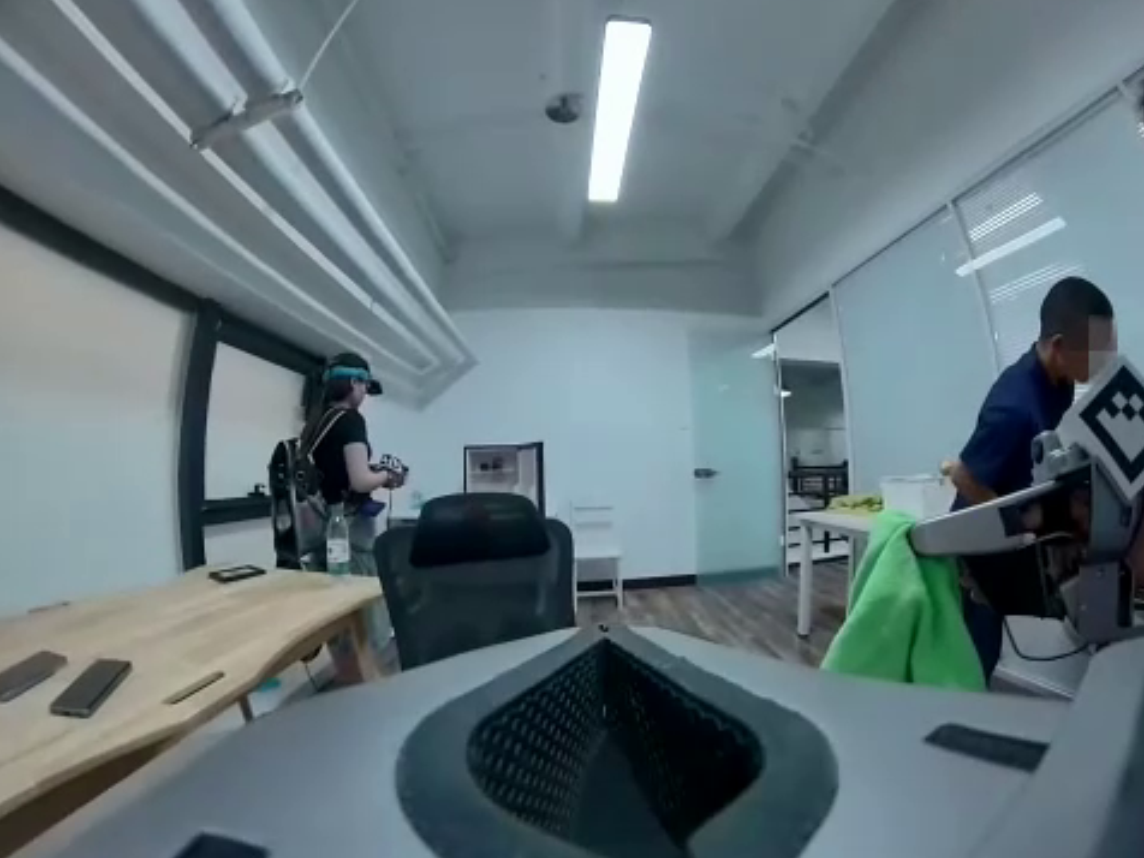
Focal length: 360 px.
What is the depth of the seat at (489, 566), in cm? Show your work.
Physical size ≈ 48.5 cm
Opposite edges: (385, 592), (570, 546)
Size in the image = √((570 − 385)² + (592 − 546)²) = 191 px
Depth = focal length × physical size ÷ size in the image = 360 × 48.5 ÷ 191 = 91.4 cm
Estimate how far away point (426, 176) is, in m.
2.168
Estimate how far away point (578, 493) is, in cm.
301.8
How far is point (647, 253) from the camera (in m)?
3.154
